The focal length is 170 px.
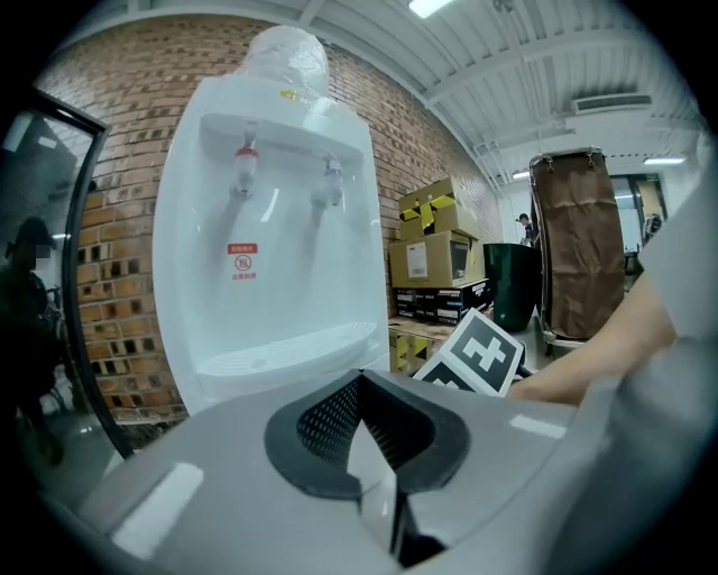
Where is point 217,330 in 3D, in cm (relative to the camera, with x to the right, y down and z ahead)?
(-15.6, 5.0, 15.5)

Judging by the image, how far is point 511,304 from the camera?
920mm

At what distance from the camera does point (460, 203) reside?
2.019ft

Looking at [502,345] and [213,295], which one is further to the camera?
[213,295]

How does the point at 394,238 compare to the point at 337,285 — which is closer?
the point at 337,285

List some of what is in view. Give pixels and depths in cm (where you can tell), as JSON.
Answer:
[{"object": "dark bin", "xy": [514, 284], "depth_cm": 88.6}, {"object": "brown hanging bag", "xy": [583, 242]}, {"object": "dispenser", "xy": [269, 258], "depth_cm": 19.5}]

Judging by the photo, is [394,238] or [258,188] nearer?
[258,188]

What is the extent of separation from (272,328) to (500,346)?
245mm

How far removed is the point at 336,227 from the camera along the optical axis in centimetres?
25.1

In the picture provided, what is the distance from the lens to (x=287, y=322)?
0.21 m

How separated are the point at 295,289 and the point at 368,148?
0.27m

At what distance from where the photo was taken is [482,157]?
2.27 metres

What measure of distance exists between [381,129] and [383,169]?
0.34 meters

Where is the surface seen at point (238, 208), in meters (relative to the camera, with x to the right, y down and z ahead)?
(-0.142, -0.093, 0.169)

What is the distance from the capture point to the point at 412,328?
0.67 m

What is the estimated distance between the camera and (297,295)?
0.709ft

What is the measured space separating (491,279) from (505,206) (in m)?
4.02

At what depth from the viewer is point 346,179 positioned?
0.854 feet
